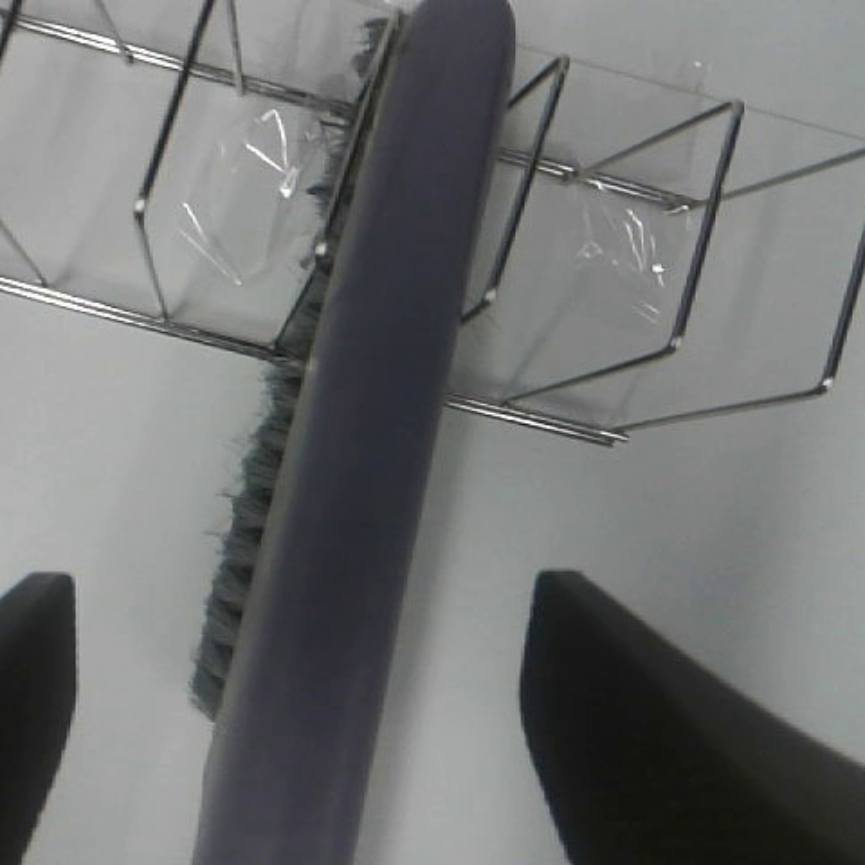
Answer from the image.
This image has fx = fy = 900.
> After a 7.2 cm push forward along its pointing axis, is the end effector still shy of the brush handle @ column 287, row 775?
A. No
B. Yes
A
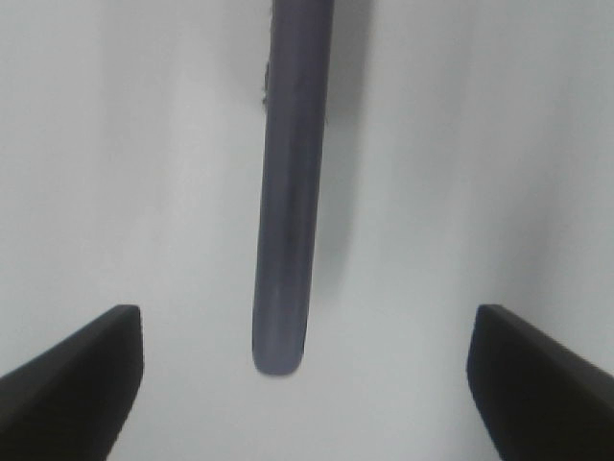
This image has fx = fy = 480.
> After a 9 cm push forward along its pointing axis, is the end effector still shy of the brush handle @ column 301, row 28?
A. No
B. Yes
B
